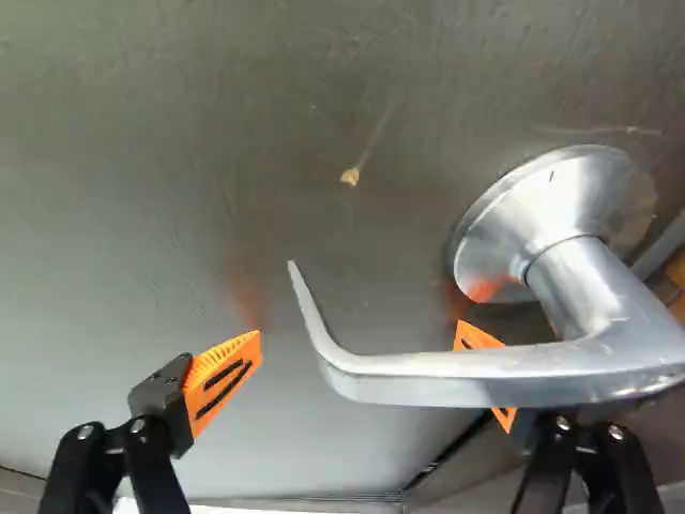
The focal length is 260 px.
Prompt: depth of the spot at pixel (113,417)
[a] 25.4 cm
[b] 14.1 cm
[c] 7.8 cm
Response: [a] 25.4 cm

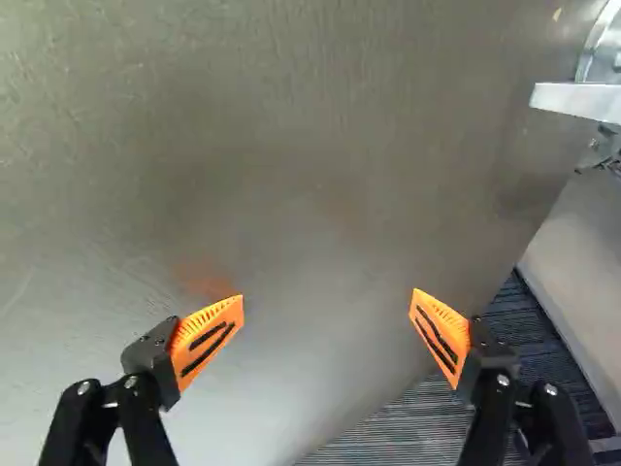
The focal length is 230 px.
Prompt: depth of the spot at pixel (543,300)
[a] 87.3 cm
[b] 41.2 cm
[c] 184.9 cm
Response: [a] 87.3 cm

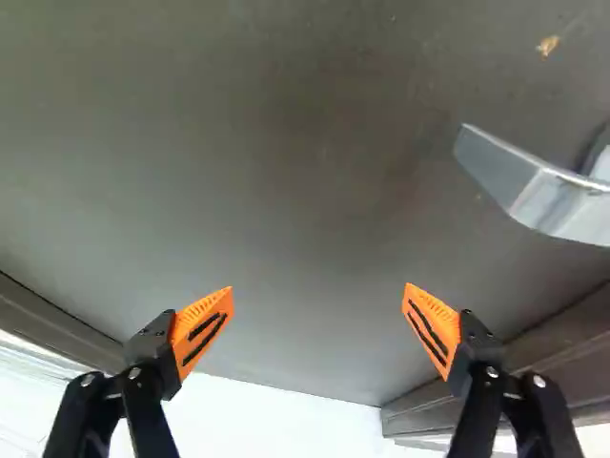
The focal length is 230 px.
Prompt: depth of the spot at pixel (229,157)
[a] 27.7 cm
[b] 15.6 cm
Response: [b] 15.6 cm

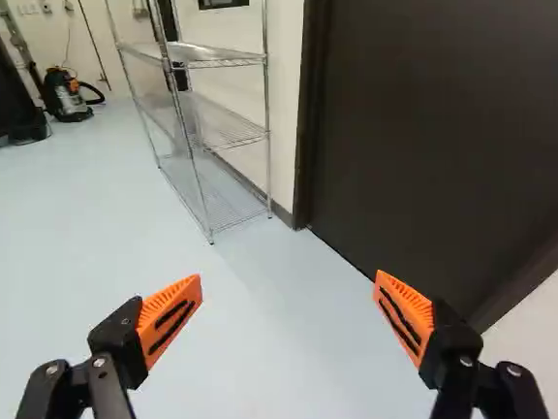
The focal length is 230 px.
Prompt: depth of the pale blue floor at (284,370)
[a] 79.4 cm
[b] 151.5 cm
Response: [a] 79.4 cm

